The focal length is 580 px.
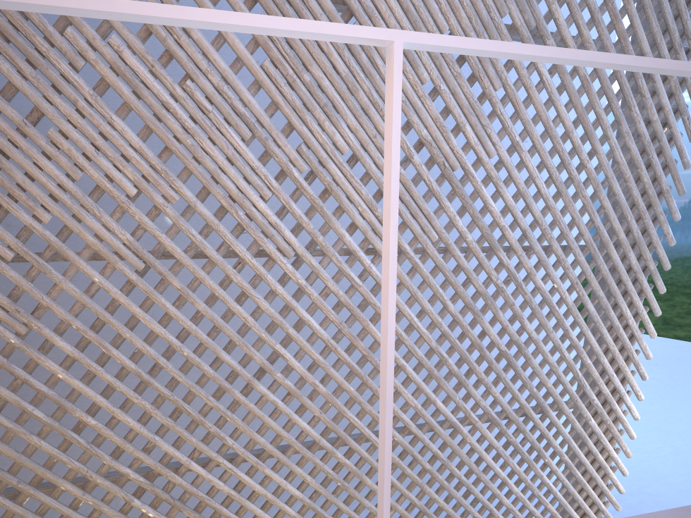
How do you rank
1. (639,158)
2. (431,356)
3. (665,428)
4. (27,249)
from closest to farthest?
(27,249)
(431,356)
(639,158)
(665,428)

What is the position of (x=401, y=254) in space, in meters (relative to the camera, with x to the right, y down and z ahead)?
(0.23, -0.01, 2.53)

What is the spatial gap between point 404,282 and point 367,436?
640 mm

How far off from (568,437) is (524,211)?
1139 millimetres

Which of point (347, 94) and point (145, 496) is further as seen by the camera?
point (145, 496)

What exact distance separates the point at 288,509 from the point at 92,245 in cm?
120

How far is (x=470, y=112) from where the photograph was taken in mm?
2569

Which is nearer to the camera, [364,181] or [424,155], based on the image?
[364,181]

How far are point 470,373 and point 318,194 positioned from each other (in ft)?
4.61

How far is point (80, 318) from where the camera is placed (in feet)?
10.3

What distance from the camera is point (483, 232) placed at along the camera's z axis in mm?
2634

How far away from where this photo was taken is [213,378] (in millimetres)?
2123

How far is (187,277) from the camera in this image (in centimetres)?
334

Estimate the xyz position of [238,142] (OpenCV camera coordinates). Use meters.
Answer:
(-0.35, -0.35, 2.17)

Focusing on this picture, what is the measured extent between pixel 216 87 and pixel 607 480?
110 inches

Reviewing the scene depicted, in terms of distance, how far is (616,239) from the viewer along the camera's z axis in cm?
313

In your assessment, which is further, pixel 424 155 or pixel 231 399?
pixel 424 155

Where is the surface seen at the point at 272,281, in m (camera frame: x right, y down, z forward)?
(-0.26, 0.08, 2.22)

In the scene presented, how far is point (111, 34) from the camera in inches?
127

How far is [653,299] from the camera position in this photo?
3.12 metres

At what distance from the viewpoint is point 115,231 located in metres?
1.99

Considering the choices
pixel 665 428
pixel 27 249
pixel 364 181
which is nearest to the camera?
pixel 27 249

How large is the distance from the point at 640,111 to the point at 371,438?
192 centimetres
